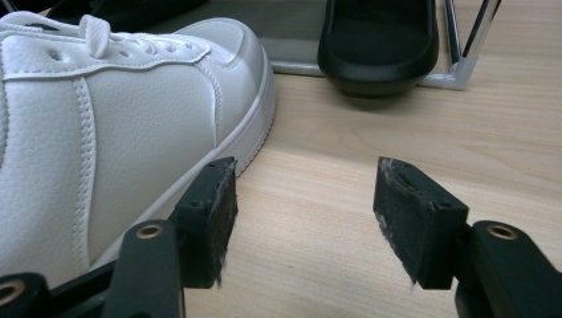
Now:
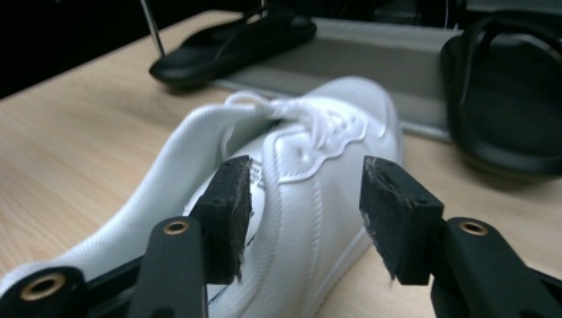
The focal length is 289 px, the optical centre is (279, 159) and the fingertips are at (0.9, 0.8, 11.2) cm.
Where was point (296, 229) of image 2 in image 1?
[39, 134]
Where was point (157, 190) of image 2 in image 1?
out of view
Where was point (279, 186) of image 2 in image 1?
[4, 84]
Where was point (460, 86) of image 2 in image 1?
[328, 18]
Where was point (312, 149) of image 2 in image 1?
[86, 56]
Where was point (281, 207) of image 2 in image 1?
[8, 107]
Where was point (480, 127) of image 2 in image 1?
[343, 51]
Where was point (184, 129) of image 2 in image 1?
out of view
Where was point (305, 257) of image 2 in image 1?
[69, 171]
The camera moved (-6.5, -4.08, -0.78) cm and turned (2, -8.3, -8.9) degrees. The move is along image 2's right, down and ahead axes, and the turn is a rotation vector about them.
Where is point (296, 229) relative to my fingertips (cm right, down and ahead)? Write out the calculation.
Same point in image 1: (39, 134)
Lens distortion: small
Corrected for the turn = (39, 134) rotated by (-2, 8.3, 8.9) degrees = (108, 116)
Parallax in x = 108 − 296 = -188 px
Pixels from centre = 108 − 279 = -171 px
Depth = (focal length × move right − pixels from centre × move ahead) / parallax = (289 × (-6.5) − (-171) × (-0.78)) / (-188) = (-1878.5 − 133.38) / (-188) = -2011.88 / (-188) = 10.7 cm
Right of the camera = (x − centre x) × depth / focal length = (296 − 279) × 10.7 / 289 = 0.6 cm
Down from the camera = (y − centre y) × depth / focal length = (229 − 159) × 10.7 / 289 = 2.6 cm
Offset = (right, down, depth) − fingertips = (0.6, 2.6, 10.7) − (0.9, 0.8, 11.2) = (-0.3, 1.8, -0.5) cm
Would closing now pinch that exact spot? maybe
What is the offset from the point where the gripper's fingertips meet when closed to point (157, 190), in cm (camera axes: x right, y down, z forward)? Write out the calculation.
Same point in image 1: out of view, so can't triangulate
Depth ≈ 12.1 cm
Right of the camera = (x − centre x) × depth / focal length = (157 − 279) × 12.1 / 289 = -5.1 cm
Down from the camera = (y − centre y) × depth / focal length = (190 − 159) × 12.1 / 289 = 1.3 cm
Offset = (right, down, depth) − fingertips = (-5.1, 1.3, 12.1) − (0.9, 0.8, 11.2) = (-6.0, 0.5, 0.9) cm
Would closing now pinch that exact spot? no
